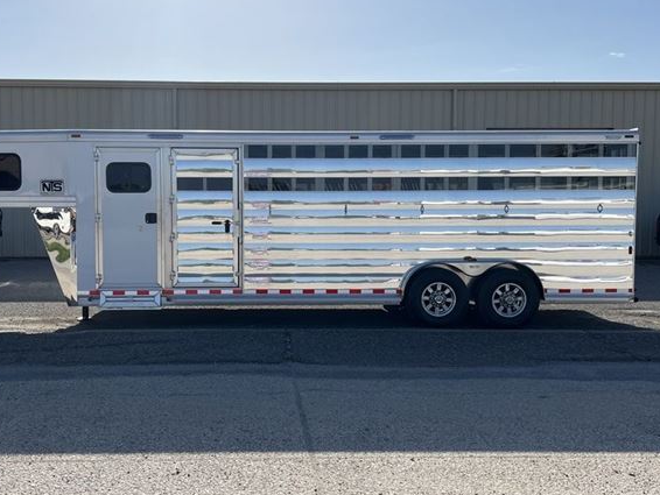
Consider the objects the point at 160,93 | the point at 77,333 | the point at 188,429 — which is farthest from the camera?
the point at 160,93

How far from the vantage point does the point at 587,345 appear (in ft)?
29.3

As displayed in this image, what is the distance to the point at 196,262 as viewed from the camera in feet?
31.0

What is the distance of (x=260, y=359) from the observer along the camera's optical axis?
311 inches

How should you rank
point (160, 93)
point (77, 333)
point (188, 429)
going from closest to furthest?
point (188, 429), point (77, 333), point (160, 93)

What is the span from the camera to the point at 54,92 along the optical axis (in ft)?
60.9

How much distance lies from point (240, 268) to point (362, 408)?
3811 millimetres

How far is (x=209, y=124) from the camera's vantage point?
18826 millimetres

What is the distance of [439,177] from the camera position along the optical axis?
380 inches

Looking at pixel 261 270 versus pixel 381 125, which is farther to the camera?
pixel 381 125

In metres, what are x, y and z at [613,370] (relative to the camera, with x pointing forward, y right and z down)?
(7.72, 3.00, 1.31)

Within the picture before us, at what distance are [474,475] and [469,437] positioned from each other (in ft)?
2.48

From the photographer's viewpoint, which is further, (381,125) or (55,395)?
(381,125)

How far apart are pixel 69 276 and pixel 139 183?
5.21ft

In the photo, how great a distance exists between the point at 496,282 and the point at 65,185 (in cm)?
593

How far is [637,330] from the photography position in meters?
10.0

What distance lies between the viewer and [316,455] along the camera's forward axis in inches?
199

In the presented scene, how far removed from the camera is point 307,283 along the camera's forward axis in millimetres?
9589

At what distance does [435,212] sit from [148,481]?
610 cm

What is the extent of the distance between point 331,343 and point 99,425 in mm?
3748

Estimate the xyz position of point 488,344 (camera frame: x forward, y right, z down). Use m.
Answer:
(8.91, 1.95, 1.20)

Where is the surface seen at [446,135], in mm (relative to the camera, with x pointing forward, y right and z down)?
(9557, 1540, -1496)
